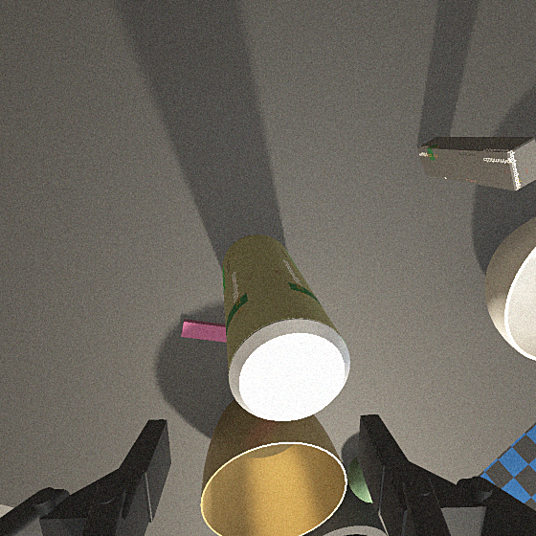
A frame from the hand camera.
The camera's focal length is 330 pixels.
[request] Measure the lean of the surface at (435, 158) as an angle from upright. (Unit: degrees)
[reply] 0 deg
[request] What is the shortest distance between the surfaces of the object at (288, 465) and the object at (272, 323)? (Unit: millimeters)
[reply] 82 millimetres
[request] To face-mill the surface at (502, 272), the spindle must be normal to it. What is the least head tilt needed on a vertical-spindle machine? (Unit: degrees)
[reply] 76 deg
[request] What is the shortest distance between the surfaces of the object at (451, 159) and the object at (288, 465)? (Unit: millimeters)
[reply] 208 millimetres
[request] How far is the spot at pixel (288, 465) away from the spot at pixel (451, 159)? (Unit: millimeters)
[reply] 305 millimetres
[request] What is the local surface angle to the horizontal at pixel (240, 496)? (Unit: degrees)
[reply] 79 deg
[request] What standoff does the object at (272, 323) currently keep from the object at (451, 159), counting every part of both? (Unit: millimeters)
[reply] 122 millimetres
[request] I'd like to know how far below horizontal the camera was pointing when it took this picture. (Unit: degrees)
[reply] 67 deg
